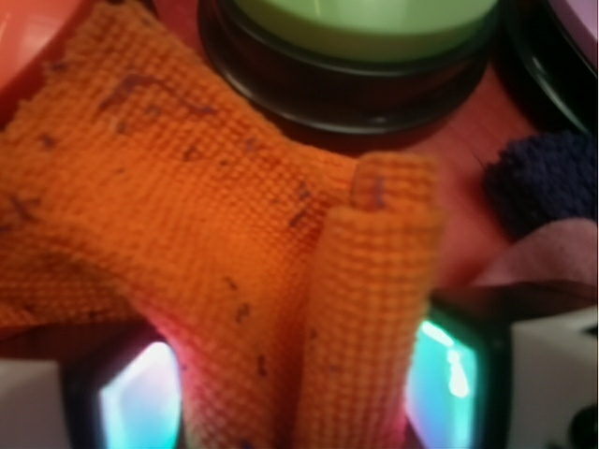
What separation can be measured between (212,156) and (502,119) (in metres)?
0.092

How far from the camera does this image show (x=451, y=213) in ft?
0.282

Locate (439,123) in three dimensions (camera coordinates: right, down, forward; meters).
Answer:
(0.047, -0.032, 0.092)

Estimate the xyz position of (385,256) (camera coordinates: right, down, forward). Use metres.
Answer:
(0.015, 0.004, 0.045)

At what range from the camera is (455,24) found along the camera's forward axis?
64 millimetres

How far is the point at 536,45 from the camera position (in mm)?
85

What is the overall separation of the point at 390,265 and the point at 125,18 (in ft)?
0.191

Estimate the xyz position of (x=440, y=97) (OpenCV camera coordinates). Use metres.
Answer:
(0.043, -0.036, 0.082)

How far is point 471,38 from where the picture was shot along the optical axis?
72mm

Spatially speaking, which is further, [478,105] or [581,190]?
[478,105]

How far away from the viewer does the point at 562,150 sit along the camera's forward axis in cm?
7.1

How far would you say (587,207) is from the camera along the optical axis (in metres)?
0.068

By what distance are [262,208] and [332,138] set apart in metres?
0.034

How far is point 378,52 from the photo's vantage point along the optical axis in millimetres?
68

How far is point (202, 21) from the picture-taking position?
0.087 metres

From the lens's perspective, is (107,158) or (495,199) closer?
(107,158)

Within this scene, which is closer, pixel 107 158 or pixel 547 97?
pixel 107 158

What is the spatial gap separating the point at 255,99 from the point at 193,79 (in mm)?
30

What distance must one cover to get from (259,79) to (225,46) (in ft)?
0.047

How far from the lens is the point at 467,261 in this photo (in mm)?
83

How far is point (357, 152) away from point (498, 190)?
1.58 inches
